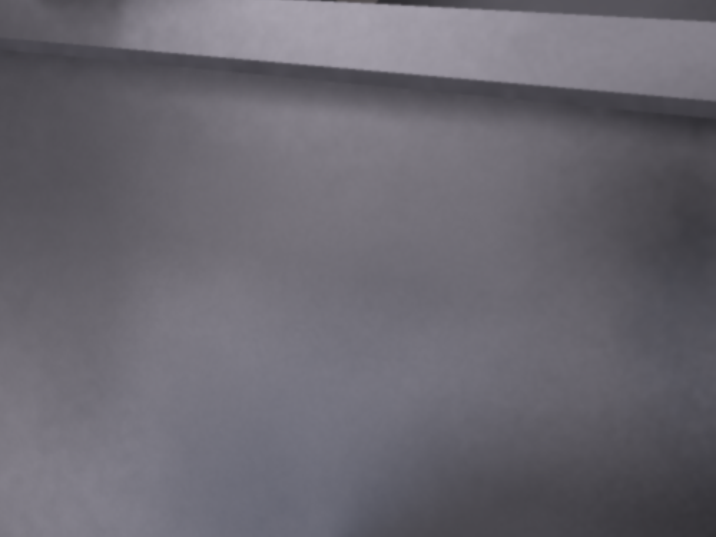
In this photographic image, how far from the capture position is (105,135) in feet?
0.43

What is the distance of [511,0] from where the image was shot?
11.1 cm

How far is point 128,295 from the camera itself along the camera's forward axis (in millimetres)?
133

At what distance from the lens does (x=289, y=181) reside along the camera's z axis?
4.77 inches

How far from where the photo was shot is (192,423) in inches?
5.10

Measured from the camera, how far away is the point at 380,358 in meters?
0.12

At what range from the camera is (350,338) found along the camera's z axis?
0.391 feet

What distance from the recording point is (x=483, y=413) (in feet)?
0.37
